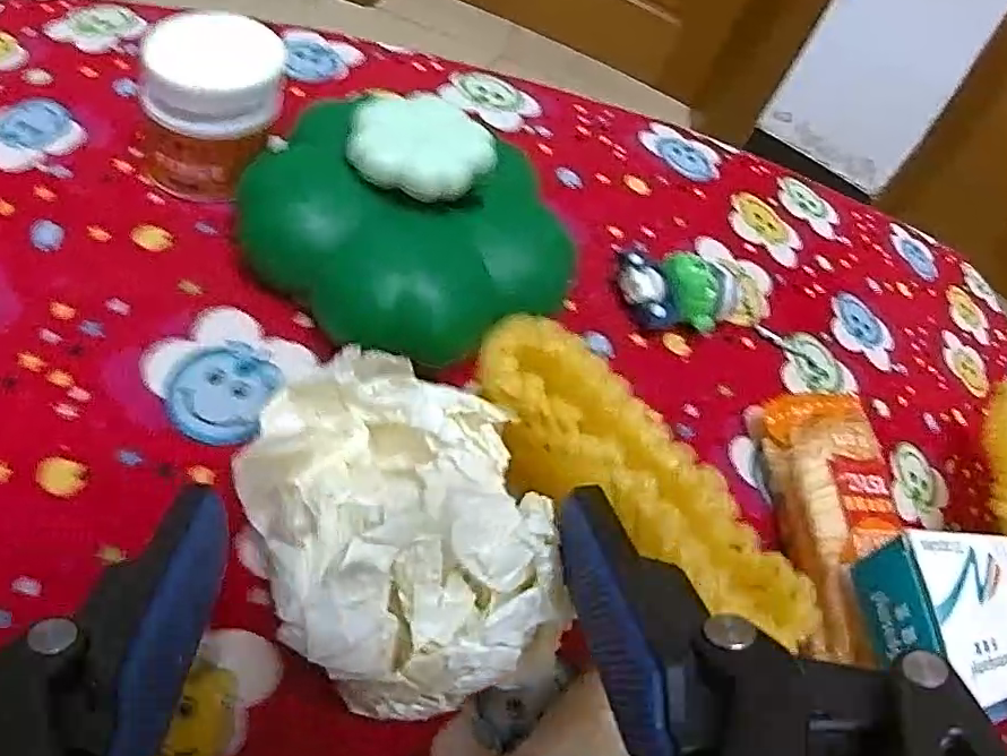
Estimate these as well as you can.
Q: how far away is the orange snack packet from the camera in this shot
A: Roughly 15.9cm.
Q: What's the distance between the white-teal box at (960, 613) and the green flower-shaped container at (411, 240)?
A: Roughly 16.5cm.
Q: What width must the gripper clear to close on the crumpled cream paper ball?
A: Roughly 4.1cm.
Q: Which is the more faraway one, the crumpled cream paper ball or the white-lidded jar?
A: The white-lidded jar.
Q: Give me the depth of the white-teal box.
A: Roughly 11.2cm.
